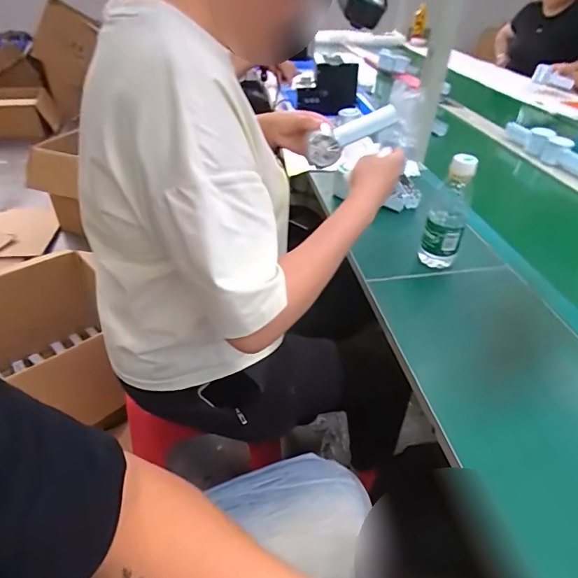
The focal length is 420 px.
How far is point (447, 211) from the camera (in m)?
0.64
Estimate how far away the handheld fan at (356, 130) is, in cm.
69.5
